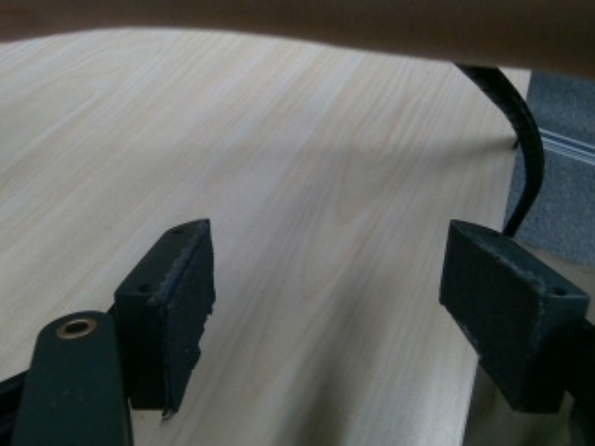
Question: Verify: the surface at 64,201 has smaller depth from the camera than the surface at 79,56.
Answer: Yes.

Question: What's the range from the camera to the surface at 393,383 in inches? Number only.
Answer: 5.7

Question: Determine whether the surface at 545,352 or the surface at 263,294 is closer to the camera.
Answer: surface at 545,352

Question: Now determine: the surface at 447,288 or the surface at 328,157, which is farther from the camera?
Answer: surface at 328,157

